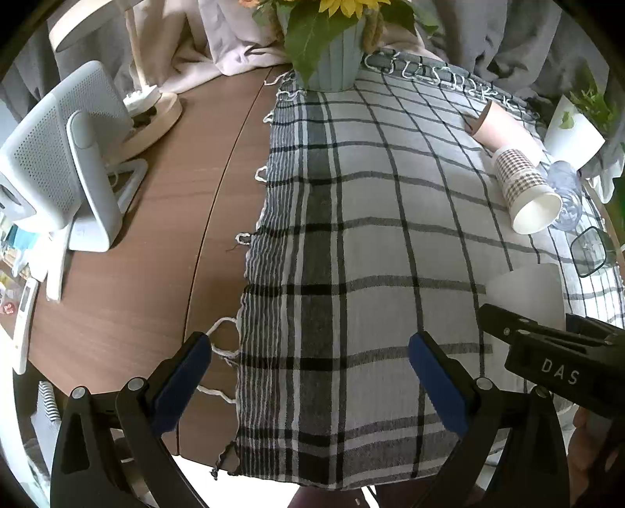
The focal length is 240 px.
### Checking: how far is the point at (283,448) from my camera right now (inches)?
Roughly 5.1 in

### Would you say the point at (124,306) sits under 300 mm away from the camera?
Yes

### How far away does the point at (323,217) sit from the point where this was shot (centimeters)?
Roughly 19.7 cm

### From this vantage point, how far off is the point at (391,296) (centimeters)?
Roughly 17.0 cm

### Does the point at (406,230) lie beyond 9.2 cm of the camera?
Yes

